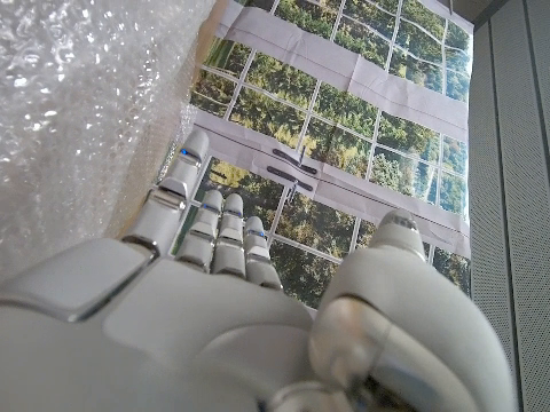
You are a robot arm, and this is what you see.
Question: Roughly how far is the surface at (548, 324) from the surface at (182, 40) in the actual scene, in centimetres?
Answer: 155.0 centimetres.

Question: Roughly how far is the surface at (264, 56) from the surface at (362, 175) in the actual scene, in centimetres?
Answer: 41.0 centimetres.

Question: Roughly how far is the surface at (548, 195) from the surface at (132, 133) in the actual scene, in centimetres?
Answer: 167.9 centimetres.

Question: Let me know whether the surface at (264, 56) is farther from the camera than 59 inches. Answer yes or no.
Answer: No.

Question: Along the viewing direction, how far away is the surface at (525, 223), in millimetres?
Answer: 1233 millimetres.

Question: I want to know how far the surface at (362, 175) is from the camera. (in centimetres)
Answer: 68.0 centimetres.

